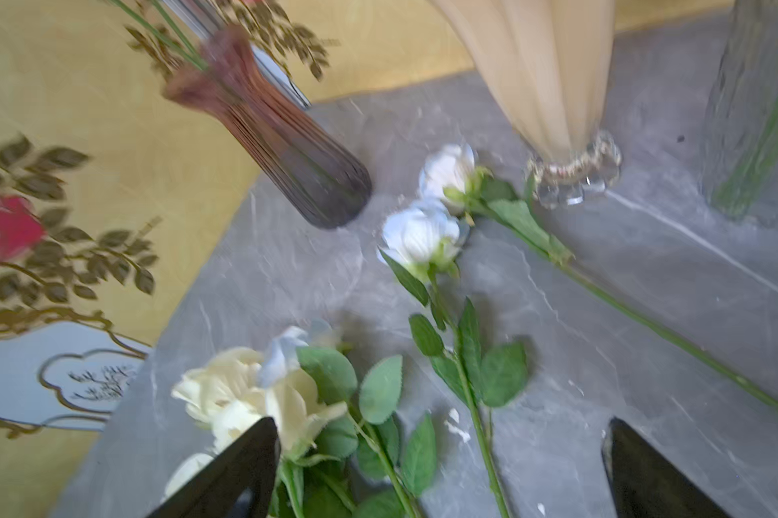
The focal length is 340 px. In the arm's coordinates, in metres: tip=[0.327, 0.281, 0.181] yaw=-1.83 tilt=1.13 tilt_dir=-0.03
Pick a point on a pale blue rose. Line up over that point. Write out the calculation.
Pale blue rose: at (419, 235)
Going straight down, the gripper lands at: (550, 473)
Offset right in the image ~ -0.073 m
Offset up in the image ~ 0.168 m
Image right, in the arm's axes = (cos(yaw), sin(yaw)) = (cos(-1.83), sin(-1.83)) = (-0.256, -0.967)
Image up, in the arm's axes = (-sin(yaw), cos(yaw)) = (0.967, -0.256)
Move = offset right * image right + offset up * image up = -0.073 * (-0.256, -0.967) + 0.168 * (0.967, -0.256) = (0.181, 0.028) m
Goal = tip + move = (0.327, 0.281) + (0.181, 0.028) = (0.508, 0.309) m
Distance to move = sqrt(0.181**2 + 0.028**2) = 0.183 m
Lined up already (within 0.02 m)? 0.183 >= 0.02, so no
